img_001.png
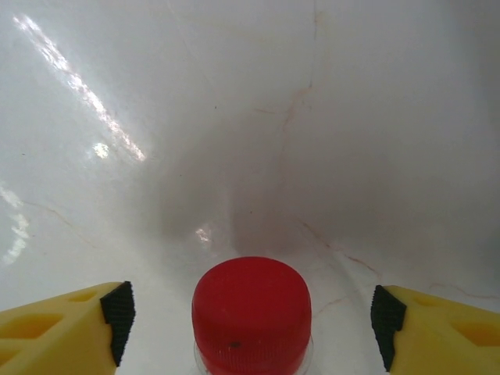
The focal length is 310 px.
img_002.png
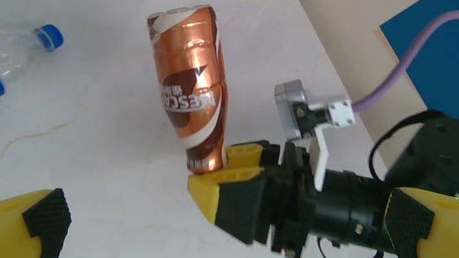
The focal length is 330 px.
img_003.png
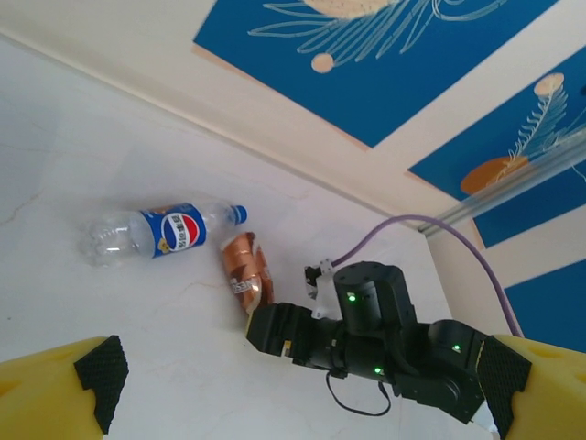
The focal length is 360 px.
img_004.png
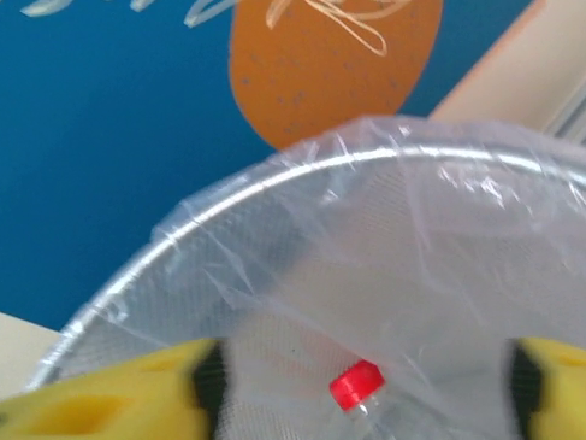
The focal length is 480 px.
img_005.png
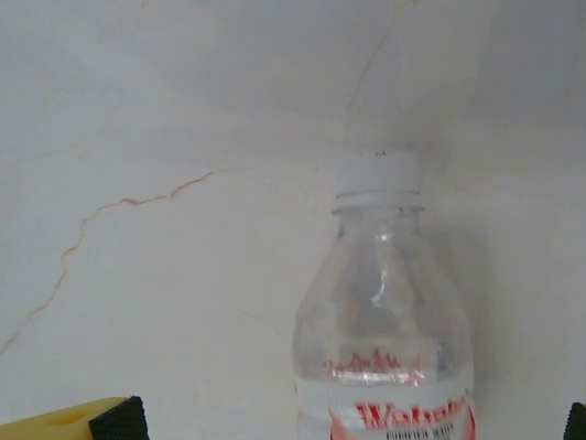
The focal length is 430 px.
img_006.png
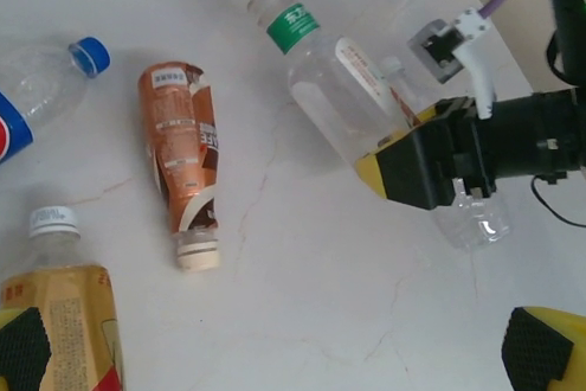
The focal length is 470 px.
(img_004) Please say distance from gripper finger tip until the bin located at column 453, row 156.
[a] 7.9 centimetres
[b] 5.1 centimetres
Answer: a
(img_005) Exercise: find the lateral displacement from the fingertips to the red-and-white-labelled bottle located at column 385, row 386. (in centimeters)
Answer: 0.9 centimetres to the right
